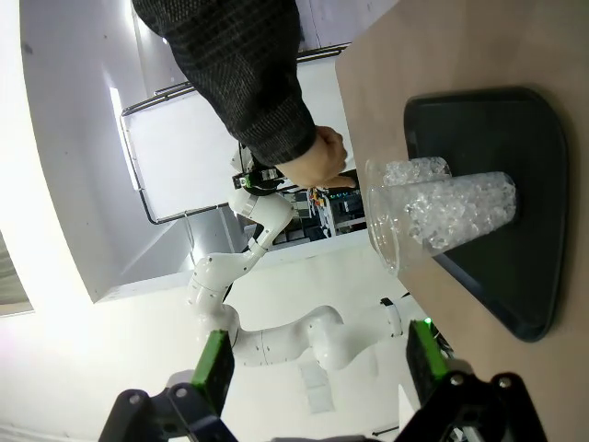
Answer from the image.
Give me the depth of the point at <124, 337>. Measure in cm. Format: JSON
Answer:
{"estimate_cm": 213.8}
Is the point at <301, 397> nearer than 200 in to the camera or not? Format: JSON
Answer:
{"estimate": true}
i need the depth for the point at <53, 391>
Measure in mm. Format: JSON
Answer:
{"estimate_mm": 2271}
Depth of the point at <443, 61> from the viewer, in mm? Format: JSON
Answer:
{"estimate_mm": 345}
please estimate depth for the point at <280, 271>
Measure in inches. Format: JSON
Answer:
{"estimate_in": 75.2}
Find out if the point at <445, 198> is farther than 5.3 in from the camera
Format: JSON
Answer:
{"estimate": true}
